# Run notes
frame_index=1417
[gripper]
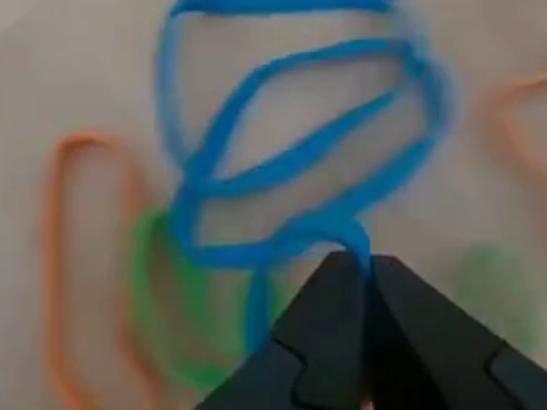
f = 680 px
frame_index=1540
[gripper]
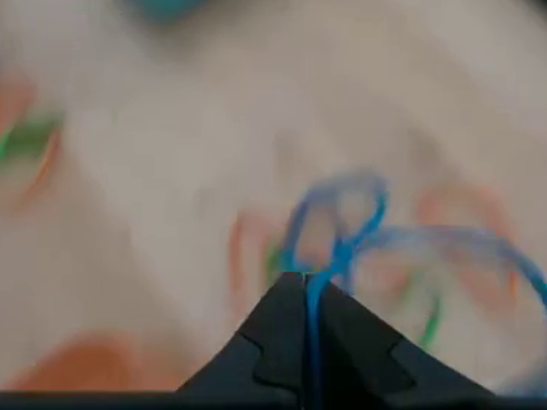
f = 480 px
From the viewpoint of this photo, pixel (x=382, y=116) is 30 cm away.
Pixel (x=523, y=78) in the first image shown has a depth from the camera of 16 cm.
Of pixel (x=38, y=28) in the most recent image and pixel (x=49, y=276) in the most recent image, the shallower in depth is pixel (x=49, y=276) in the most recent image.
